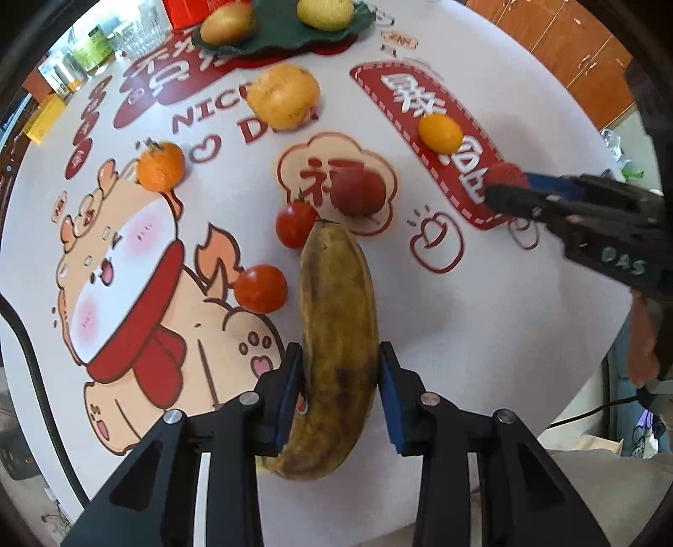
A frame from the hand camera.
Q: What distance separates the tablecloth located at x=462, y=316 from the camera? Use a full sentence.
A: The tablecloth located at x=462, y=316 sits 160 millimeters from the camera.
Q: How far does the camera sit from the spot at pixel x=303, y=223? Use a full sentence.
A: Relative to the camera, the spot at pixel x=303, y=223 sits at a depth of 142 millimeters.
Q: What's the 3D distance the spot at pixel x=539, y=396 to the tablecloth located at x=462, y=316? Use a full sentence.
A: As the crow flies, the spot at pixel x=539, y=396 to the tablecloth located at x=462, y=316 is 116 millimeters.
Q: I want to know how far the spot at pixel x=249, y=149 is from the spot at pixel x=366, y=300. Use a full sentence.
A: The real-world distance between the spot at pixel x=249, y=149 and the spot at pixel x=366, y=300 is approximately 152 millimeters.
